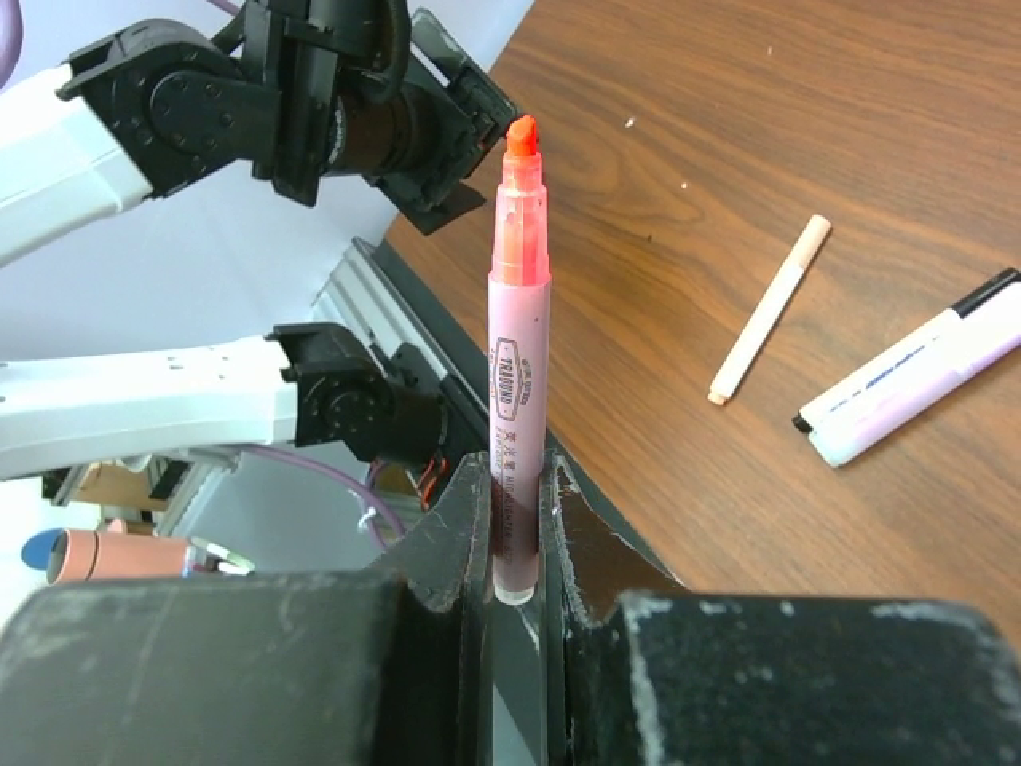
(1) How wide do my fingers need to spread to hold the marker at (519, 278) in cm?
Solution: 1.1 cm
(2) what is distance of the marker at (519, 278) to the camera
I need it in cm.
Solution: 10.7 cm
